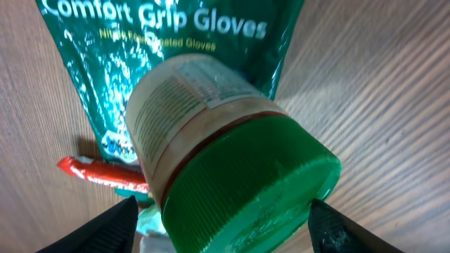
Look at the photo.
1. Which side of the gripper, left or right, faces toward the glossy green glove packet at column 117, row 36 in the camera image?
left
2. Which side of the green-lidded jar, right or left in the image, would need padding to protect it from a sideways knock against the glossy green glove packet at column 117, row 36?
left
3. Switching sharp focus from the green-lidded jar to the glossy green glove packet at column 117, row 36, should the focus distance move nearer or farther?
farther
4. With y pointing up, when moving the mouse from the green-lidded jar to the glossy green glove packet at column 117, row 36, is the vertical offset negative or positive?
positive
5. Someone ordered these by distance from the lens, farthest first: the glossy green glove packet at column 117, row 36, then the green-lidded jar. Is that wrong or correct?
correct
